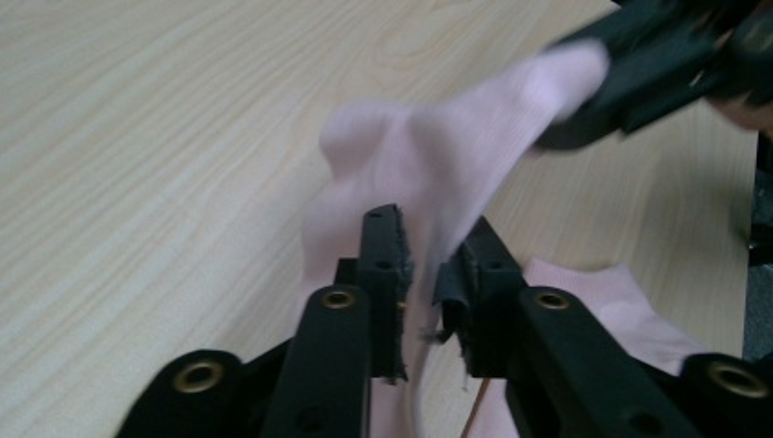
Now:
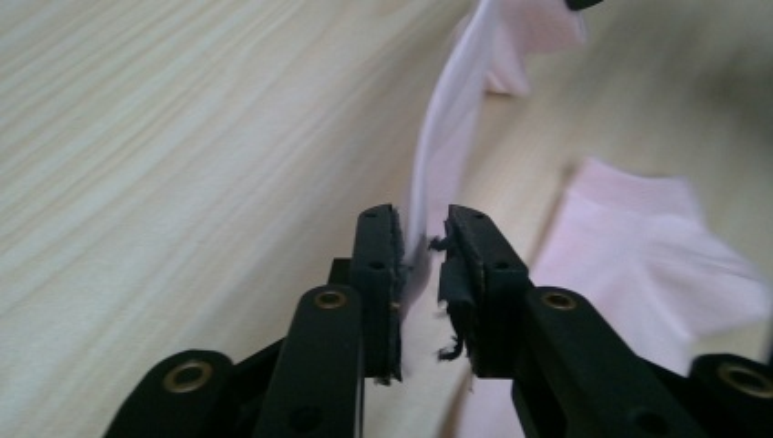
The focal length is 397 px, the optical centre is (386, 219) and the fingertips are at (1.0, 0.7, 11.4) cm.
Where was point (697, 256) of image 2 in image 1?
[650, 342]
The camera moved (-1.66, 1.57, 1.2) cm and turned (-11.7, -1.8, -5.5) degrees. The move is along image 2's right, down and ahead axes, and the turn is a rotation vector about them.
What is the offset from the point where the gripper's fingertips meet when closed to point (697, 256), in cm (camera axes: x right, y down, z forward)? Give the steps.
Match in image 1: (650, 342)
Lens distortion: small
Corrected for the turn = (650, 342) rotated by (11.7, 1.8, 5.5) degrees = (646, 283)
Disparity in x = 646 - 697 = -51 px
Pixels from centre = 646 - 386 = 260 px
Depth = (focal length · move right - pixels from centre · move ahead) / disparity = (397 · (-1.66) - 260 · 1.2) / (-51) = (-659.02 - 312) / (-51) = -971.02 / (-51) = 19.0 cm
Right of the camera = (x - centre x) · depth / focal length = (697 - 386) · 19.0 / 397 = 14.9 cm
Down from the camera = (y - centre y) · depth / focal length = (256 - 219) · 19.0 / 397 = 1.8 cm
From the fingertips = (right, down, depth) - fingertips = (14.9, 1.8, 19.0) - (1.0, 0.7, 11.4) = (13.9, 1.1, 7.6) cm
Between the fingers? no
